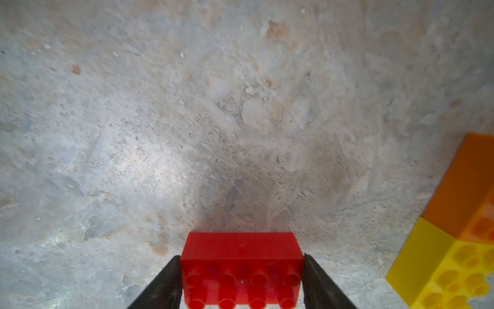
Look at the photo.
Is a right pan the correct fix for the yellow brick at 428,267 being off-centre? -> yes
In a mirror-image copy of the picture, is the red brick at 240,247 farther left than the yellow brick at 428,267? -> no
